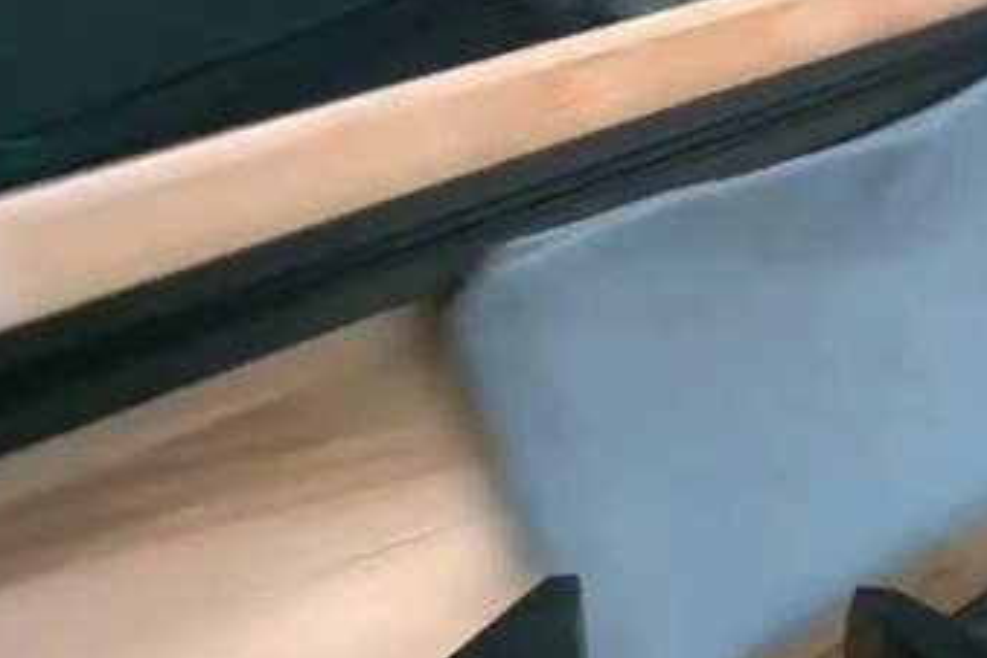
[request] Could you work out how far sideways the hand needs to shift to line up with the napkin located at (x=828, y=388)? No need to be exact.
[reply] 4 cm right
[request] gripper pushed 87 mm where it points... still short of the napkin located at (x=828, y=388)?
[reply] Yes
